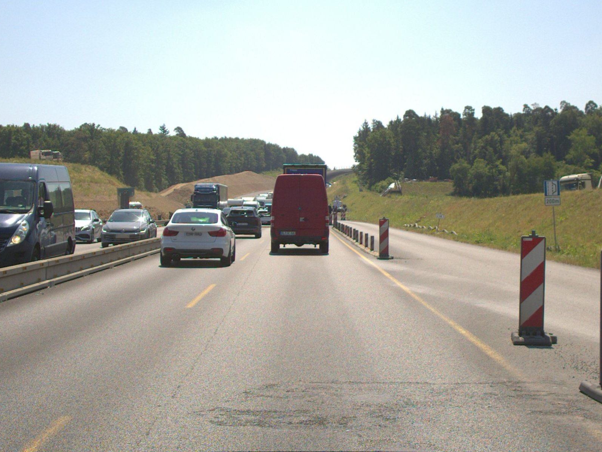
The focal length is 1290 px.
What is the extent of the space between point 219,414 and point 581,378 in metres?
3.76

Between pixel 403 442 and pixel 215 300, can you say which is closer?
pixel 403 442

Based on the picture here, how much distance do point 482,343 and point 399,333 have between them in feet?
4.28

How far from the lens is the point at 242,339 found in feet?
49.3

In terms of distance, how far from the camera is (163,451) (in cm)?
809

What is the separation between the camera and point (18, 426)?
353 inches

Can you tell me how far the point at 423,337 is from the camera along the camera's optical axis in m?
15.3

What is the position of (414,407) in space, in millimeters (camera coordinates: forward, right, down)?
(10000, 880, 1399)

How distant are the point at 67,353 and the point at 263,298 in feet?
26.1

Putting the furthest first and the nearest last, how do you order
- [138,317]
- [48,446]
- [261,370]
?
[138,317]
[261,370]
[48,446]

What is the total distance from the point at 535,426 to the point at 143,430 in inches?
110

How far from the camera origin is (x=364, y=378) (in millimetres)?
11535

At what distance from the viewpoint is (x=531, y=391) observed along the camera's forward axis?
1091 cm

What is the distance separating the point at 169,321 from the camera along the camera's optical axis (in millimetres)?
17128

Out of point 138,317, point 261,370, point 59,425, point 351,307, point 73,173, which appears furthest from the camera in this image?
point 73,173

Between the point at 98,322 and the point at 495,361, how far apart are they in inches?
239

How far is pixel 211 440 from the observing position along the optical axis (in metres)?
8.59

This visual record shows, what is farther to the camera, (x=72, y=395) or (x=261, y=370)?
(x=261, y=370)

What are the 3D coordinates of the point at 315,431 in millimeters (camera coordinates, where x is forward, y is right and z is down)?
(9017, 102, 1423)

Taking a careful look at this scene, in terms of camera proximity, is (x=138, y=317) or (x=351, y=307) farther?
(x=351, y=307)

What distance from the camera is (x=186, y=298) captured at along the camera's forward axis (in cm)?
2106

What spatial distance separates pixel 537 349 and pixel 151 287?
11.2m

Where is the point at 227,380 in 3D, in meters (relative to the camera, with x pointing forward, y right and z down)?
(11.38, -0.65, 1.36)
